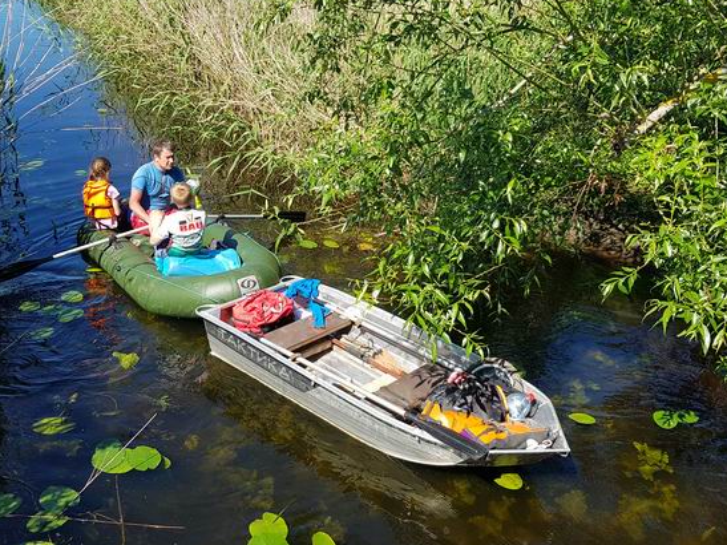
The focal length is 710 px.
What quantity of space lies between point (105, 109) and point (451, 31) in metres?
9.32

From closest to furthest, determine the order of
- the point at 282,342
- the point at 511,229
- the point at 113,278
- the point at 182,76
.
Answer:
the point at 511,229, the point at 282,342, the point at 113,278, the point at 182,76

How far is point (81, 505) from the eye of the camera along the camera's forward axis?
16.1 ft

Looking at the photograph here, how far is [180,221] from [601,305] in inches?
178

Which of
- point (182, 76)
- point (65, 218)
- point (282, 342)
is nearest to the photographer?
point (282, 342)

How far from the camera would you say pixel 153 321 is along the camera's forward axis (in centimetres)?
721

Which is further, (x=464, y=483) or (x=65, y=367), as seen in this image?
(x=65, y=367)

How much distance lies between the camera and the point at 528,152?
5.12 metres

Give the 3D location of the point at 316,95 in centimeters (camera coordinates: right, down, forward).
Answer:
(-40, -152, 606)

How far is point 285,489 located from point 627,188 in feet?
16.8

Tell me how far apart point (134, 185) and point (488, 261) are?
379 centimetres

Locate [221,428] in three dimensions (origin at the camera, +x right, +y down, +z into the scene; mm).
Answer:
(-1157, 1272, 5779)

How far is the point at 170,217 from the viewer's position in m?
6.96

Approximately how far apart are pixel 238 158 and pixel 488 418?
6047 mm

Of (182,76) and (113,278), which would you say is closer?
(113,278)

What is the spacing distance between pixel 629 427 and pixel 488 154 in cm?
267

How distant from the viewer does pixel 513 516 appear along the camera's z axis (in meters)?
5.01

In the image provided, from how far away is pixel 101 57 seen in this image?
43.4ft

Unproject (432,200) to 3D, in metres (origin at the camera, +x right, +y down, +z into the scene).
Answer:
(0.69, -0.72, 6.97)

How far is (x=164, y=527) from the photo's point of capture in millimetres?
4763

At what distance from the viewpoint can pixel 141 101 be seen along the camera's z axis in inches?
457

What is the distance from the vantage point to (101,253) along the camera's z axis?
7622 millimetres

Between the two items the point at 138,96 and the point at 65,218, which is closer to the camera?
the point at 65,218
